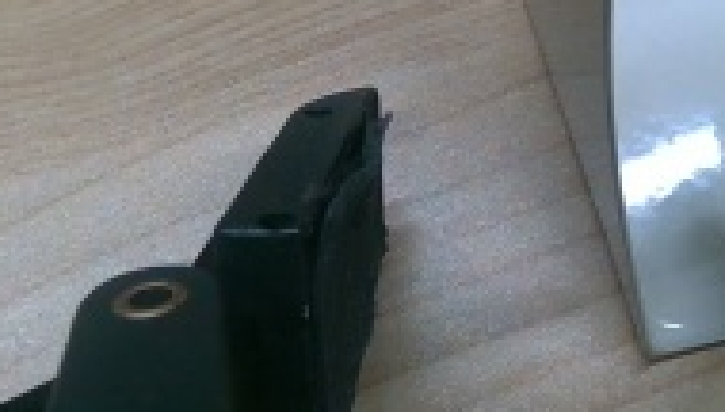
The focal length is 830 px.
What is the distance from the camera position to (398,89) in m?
0.122

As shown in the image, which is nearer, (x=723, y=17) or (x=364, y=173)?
(x=364, y=173)

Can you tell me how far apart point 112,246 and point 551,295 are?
0.190 ft

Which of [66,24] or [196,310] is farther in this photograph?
[66,24]

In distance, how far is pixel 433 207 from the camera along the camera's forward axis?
113 millimetres

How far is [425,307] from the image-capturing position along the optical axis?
10.8 cm

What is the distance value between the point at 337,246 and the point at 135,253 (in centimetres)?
4.6

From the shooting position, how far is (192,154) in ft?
0.396

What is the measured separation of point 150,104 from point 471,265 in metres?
0.052

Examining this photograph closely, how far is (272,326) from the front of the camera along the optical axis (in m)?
0.073

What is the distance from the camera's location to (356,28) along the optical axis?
0.127 m

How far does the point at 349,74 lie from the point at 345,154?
0.042 meters

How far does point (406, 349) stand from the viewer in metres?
0.106

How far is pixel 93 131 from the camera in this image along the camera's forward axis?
0.407ft

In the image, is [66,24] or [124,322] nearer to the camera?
[124,322]

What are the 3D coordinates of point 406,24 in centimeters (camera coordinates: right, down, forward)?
(0.7, -2.8, 12.6)

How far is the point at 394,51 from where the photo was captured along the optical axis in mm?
124

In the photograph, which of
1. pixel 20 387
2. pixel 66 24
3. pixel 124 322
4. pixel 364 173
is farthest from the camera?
pixel 66 24

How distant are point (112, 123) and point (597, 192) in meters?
0.069

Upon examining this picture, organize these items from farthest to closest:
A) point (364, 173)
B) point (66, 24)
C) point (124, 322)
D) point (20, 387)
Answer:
1. point (66, 24)
2. point (20, 387)
3. point (364, 173)
4. point (124, 322)

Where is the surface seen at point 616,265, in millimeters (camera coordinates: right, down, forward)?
(33, 8, 106)

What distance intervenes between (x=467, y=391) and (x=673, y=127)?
4.7 centimetres

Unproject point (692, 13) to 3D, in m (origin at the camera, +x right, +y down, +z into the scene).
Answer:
(0.052, -0.030, 0.122)
